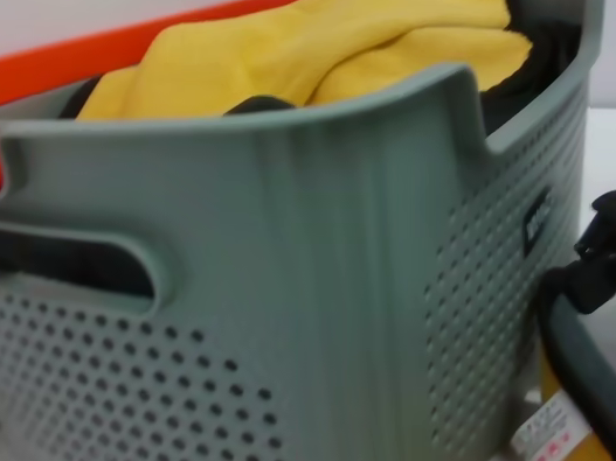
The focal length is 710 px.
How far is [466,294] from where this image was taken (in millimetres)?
289

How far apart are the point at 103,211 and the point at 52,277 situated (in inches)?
2.56

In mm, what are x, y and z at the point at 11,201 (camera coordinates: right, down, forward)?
(-107, -11, 255)

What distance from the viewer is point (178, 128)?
0.20 meters

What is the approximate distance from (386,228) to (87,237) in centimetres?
10.0

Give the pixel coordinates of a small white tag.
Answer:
(548, 437)

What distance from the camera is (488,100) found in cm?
35.3

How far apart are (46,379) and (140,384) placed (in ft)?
0.19

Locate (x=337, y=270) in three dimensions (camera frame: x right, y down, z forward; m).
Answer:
(0.009, 0.012, 0.223)

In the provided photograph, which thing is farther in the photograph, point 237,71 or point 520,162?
point 237,71

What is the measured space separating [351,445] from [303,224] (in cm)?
9.1

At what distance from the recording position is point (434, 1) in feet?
1.40

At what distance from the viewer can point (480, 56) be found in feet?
1.21

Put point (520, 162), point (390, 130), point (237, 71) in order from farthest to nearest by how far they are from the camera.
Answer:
point (237, 71)
point (520, 162)
point (390, 130)

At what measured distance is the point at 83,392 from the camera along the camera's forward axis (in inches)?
11.71

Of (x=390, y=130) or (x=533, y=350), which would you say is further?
(x=533, y=350)

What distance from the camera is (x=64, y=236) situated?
24.4cm

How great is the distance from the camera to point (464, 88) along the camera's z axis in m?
0.24
